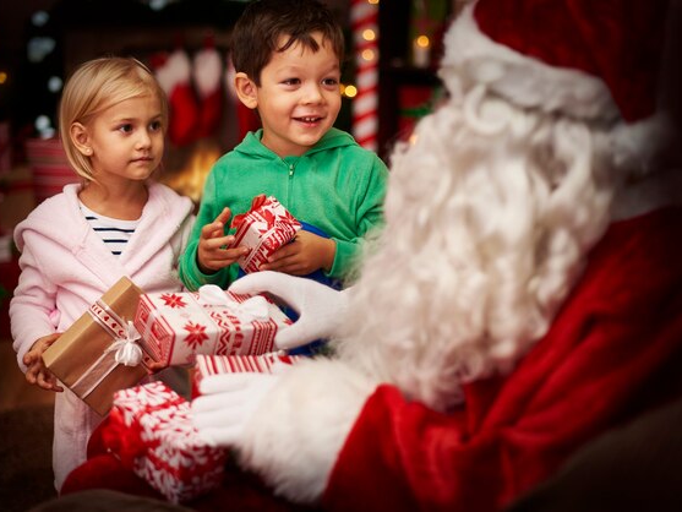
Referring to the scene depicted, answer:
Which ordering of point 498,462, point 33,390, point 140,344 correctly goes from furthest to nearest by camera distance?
point 33,390 → point 140,344 → point 498,462

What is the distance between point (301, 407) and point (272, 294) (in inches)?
13.7

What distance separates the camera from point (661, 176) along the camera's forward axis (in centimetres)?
88

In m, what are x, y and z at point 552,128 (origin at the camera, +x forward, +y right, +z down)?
(0.87, 0.22, -0.13)

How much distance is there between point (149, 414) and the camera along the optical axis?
3.41 feet

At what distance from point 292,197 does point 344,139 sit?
0.15 m

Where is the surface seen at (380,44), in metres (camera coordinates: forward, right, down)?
(3.64, 0.17, -0.93)

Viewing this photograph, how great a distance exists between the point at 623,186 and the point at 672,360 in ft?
0.62

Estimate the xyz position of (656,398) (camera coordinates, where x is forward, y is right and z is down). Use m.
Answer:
(0.85, 0.32, 0.15)

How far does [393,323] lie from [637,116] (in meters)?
0.35

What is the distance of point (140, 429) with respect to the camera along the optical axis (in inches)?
40.4

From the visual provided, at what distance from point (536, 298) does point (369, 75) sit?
2.88 meters

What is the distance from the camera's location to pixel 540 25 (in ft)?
2.83

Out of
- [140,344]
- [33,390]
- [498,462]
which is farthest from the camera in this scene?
[33,390]

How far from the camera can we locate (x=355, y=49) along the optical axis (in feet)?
11.9

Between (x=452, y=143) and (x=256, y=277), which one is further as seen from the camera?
(x=256, y=277)

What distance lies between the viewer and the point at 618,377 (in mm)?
818

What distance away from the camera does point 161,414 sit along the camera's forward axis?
41.1 inches

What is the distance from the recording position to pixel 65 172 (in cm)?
317

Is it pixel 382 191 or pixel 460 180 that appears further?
pixel 382 191

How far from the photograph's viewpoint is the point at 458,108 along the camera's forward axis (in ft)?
3.02

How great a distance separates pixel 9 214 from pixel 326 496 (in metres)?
2.68

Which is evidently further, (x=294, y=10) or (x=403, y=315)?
(x=294, y=10)
